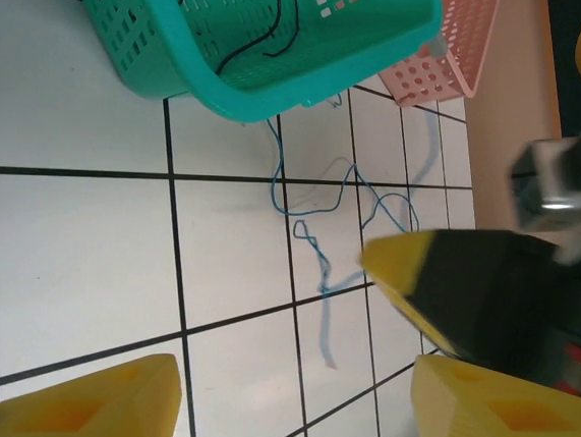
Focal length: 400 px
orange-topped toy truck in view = no
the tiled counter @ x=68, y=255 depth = 0.211 metres
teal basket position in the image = x=200, y=87
